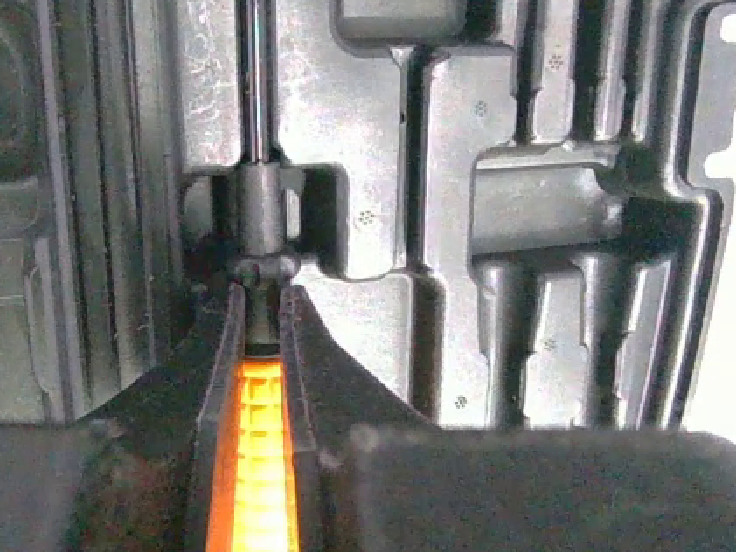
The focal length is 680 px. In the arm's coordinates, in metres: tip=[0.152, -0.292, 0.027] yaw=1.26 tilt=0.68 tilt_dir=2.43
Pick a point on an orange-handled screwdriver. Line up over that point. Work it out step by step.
Orange-handled screwdriver: pixel (259, 437)
Spot straight below the gripper: (259, 301)
Error right in the picture ≈ -0.006 m
Error up in the picture ≈ -0.021 m
Picture right, in the arm's axes = (cos(yaw), sin(yaw)) = (cos(1.26), sin(1.26)) = (0.306, 0.952)
Picture up, in the arm's axes = (-sin(yaw), cos(yaw)) = (-0.952, 0.306)
Move = error right · picture right + error up · picture up = -0.006 · (0.306, 0.952) + (-0.021) · (-0.952, 0.306) = (0.018, -0.012) m
New position = tip + move = (0.152, -0.292) + (0.018, -0.012) = (0.170, -0.304) m
Length of the move = √(0.018² + (-0.012)²) = 0.022 m
Already lined up (within 0.02 m)? 0.022 ≥ 0.02, so no
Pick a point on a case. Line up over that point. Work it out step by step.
Case: pixel (465, 191)
Spot straight below the gripper: (259, 301)
Error right in the picture ≈ 0.050 m
Error up in the picture ≈ 0.022 m
Picture right, in the arm's axes = (cos(yaw), sin(yaw)) = (cos(1.26), sin(1.26)) = (0.306, 0.952)
Picture up, in the arm's axes = (-sin(yaw), cos(yaw)) = (-0.952, 0.306)
Move = error right · picture right + error up · picture up = 0.050 · (0.306, 0.952) + 0.022 · (-0.952, 0.306) = (-0.006, 0.054) m
New position = tip + move = (0.152, -0.292) + (-0.006, 0.054) = (0.146, -0.238) m
Length of the move = √((-0.006)² + 0.054²) = 0.054 m
Already lined up (within 0.02 m)? 0.054 ≥ 0.02, so no
